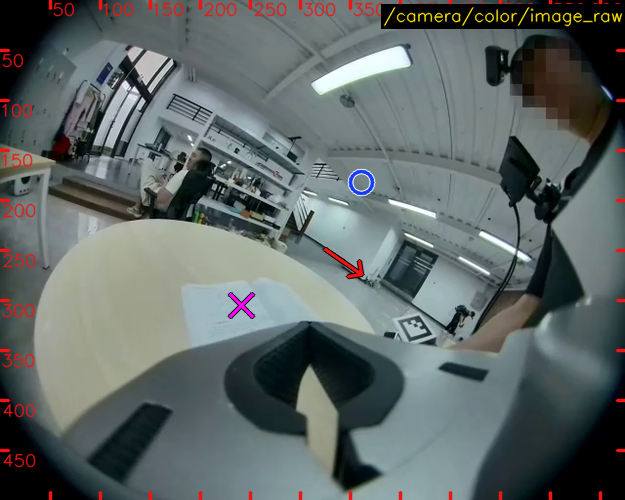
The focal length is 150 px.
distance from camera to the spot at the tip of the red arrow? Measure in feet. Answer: 17.0 feet.
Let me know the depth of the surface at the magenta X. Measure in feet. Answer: 1.1 feet.
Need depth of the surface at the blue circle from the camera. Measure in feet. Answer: 13.6 feet.
